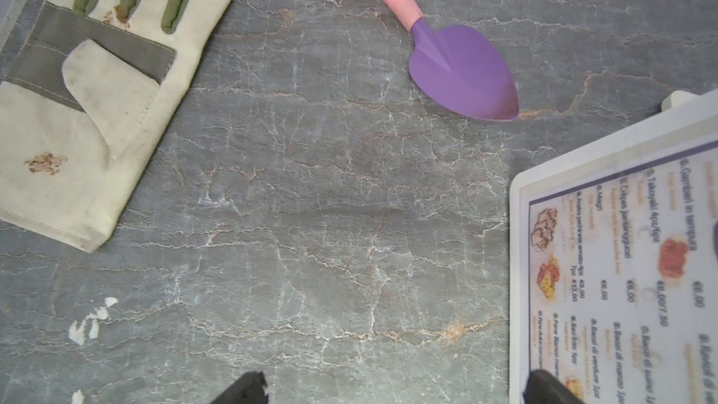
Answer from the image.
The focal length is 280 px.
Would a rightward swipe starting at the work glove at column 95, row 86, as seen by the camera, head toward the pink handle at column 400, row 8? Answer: Yes.
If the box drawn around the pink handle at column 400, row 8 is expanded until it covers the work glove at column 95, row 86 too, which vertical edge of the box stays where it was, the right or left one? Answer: Right.
